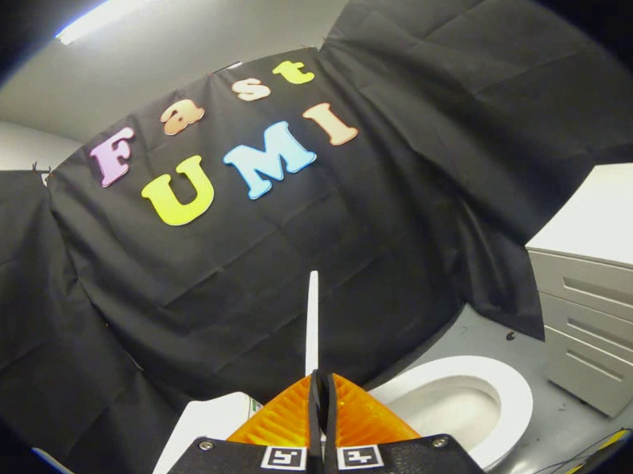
Depth of the spot at x=409, y=296 from the viewer?
1: 76 centimetres 2: 49 centimetres 3: 117 centimetres 4: 179 centimetres
3
Depth of the spot at x=432, y=190 from the viewer?
1: 65 centimetres 2: 218 centimetres 3: 119 centimetres
3
Depth of the spot at x=476, y=113 from the viewer?
1: 47 centimetres 2: 27 centimetres 3: 136 centimetres 4: 79 centimetres
4
Depth of the spot at x=240, y=346 from the viewer?
1: 99 centimetres 2: 152 centimetres
1
